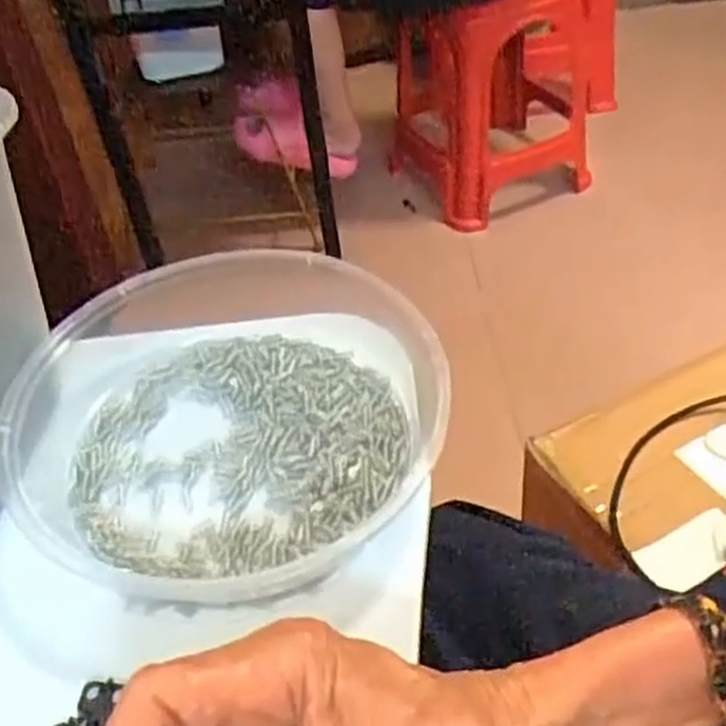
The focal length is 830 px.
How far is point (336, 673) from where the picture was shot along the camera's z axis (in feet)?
0.780

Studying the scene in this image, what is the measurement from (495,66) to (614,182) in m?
0.363

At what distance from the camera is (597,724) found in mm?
254

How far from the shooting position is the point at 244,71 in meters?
1.594

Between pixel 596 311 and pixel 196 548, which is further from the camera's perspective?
pixel 596 311

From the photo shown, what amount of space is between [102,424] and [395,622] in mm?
174

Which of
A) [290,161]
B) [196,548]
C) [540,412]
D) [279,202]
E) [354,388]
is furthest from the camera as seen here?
[540,412]

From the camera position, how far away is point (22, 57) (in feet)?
4.442

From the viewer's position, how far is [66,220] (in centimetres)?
156.9

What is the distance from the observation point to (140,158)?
1667 millimetres

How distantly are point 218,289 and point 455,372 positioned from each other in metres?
1.651

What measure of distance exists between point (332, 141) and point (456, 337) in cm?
56.2

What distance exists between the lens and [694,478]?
25.96 inches

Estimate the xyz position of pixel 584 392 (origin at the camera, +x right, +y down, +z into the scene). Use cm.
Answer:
(55.0, 7.4, 204.8)

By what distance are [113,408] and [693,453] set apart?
0.481 metres

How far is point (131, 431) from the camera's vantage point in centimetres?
39.6

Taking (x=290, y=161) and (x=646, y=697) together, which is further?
(x=290, y=161)

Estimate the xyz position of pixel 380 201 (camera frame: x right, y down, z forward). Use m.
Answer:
(0.038, -0.332, 1.743)

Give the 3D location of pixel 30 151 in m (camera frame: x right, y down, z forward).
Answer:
(-0.577, -0.366, 1.485)

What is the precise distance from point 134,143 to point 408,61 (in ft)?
2.212

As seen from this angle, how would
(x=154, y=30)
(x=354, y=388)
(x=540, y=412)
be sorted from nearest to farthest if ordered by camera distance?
(x=354, y=388)
(x=154, y=30)
(x=540, y=412)

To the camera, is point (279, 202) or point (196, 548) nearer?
point (196, 548)

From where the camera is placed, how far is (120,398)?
1.344ft
